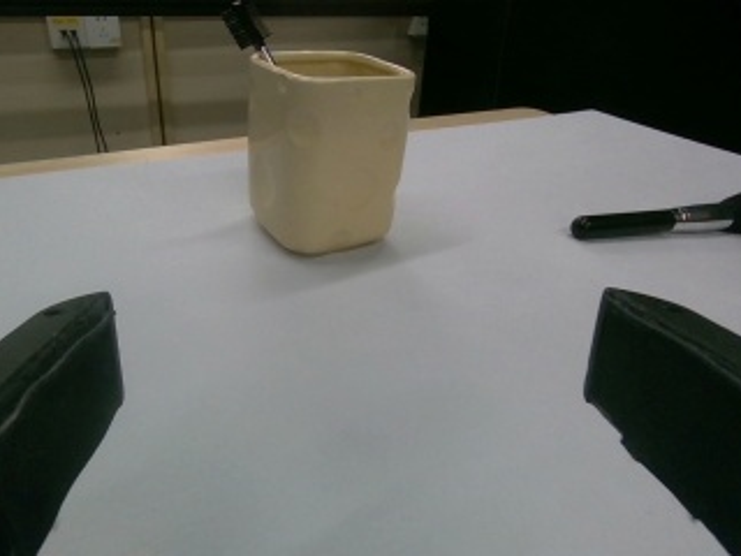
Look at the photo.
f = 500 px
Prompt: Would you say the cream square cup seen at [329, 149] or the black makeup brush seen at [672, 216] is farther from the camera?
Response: Looking at the cream square cup seen at [329, 149] and the black makeup brush seen at [672, 216], the one further back is the black makeup brush.

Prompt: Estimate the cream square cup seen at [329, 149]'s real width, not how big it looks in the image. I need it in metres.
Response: The width across the cream square cup seen at [329, 149] works out to 0.096 m.

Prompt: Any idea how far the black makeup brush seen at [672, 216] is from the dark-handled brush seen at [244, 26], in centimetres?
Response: The straight-line distance between the black makeup brush seen at [672, 216] and the dark-handled brush seen at [244, 26] is 33.2 cm.

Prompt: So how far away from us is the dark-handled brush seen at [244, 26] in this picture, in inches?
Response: From the viewpoint of this photo, the dark-handled brush seen at [244, 26] is 11.7 in away.

